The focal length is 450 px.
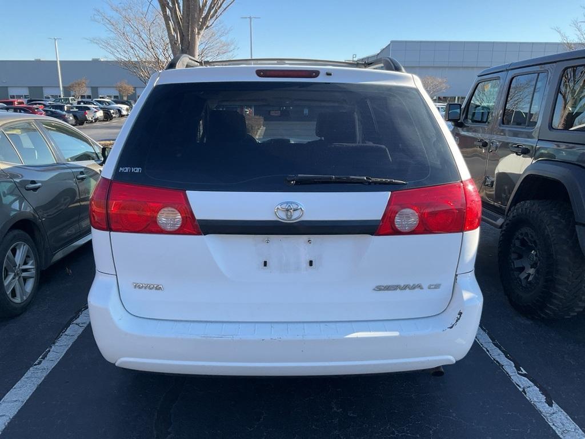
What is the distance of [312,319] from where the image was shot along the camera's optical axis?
2.17 meters

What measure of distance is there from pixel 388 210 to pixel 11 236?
318 cm

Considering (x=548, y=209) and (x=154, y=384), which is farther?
(x=548, y=209)

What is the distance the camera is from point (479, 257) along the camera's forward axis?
5359mm

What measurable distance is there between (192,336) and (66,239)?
3.15m

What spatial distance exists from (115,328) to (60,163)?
3203 mm

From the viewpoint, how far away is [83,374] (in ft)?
9.78

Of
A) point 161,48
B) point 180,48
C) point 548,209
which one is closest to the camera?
point 548,209

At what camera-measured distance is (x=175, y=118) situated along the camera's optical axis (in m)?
2.25

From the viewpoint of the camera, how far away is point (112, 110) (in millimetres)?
41156

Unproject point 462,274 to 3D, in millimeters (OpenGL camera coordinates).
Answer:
(849, -275, -2236)

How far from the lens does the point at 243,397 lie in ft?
9.07

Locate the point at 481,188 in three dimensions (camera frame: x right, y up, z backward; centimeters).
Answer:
(225, 36, -532)

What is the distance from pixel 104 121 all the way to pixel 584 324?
4131 centimetres

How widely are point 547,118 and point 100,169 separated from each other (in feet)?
15.8

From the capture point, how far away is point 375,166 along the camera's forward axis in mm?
2145

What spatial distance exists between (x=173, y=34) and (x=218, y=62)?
7.99 metres

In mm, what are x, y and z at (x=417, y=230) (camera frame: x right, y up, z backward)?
(592, -53, -2125)

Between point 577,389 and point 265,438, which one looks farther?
point 577,389

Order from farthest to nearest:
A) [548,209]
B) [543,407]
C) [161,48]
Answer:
[161,48] → [548,209] → [543,407]

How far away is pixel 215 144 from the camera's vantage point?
2.20 meters

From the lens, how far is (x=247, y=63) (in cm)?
368

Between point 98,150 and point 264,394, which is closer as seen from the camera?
point 264,394
